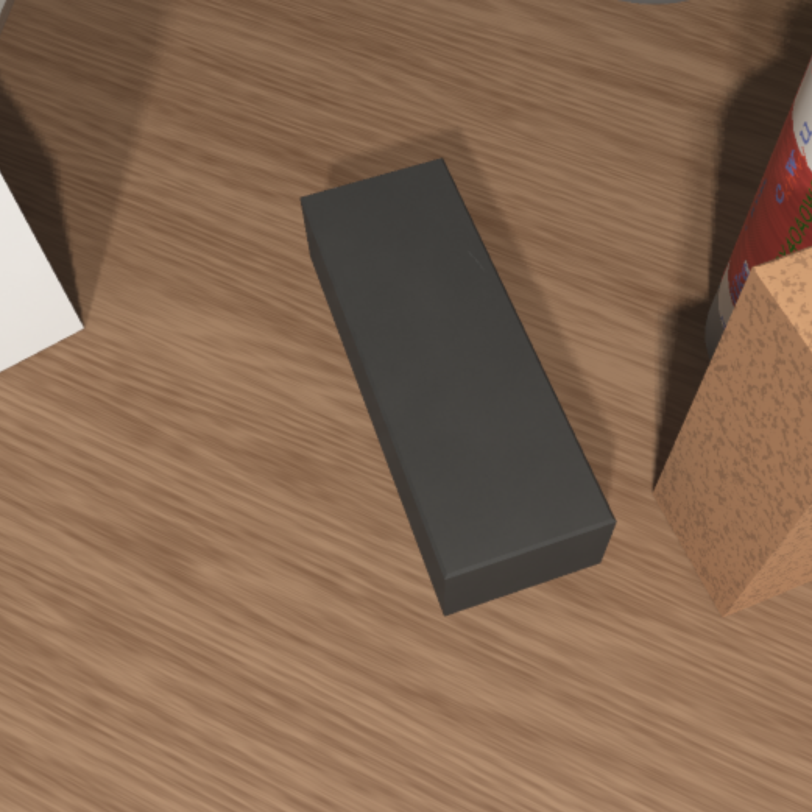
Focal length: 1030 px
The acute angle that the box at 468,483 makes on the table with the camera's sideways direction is 71 degrees.
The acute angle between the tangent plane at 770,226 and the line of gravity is 0 degrees.
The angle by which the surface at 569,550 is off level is 90 degrees.
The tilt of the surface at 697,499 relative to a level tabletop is 90 degrees.
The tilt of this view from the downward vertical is 29 degrees.
